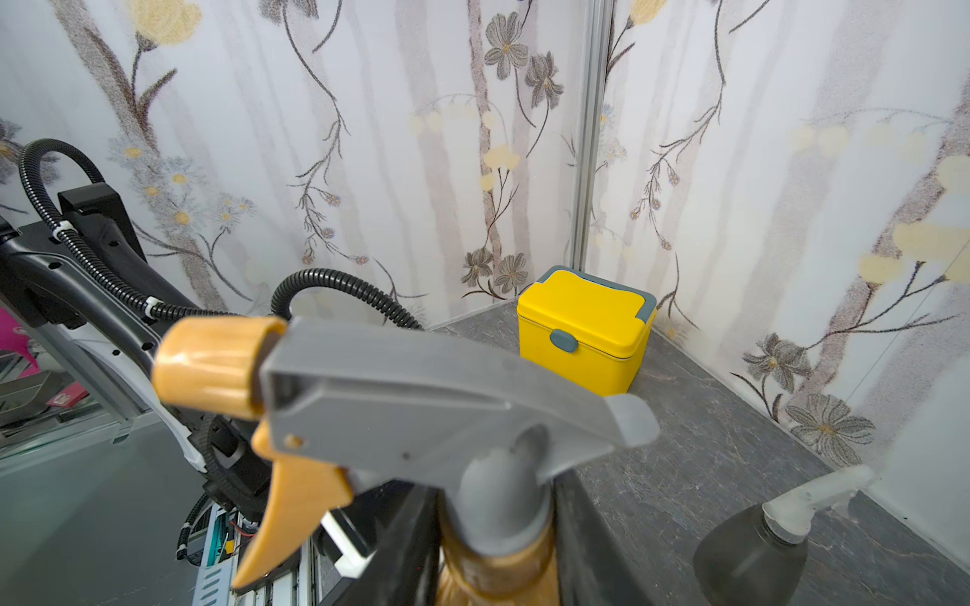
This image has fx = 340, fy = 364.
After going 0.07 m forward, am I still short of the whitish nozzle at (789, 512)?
Yep.

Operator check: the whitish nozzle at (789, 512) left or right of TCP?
Right.

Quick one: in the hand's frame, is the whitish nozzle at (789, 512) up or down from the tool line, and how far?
Down 0.210 m.

